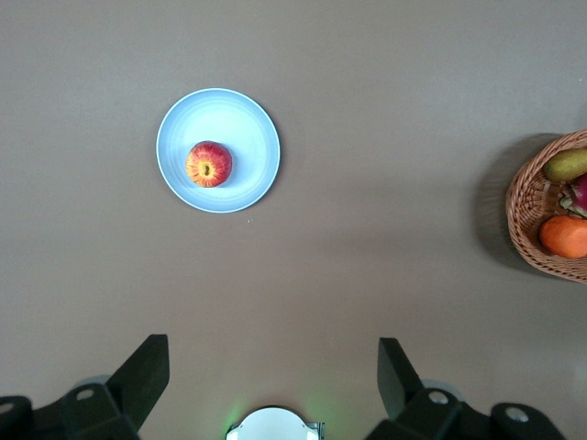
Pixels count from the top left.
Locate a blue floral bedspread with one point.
Blue floral bedspread not visible.
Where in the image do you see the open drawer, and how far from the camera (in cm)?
No open drawer visible.
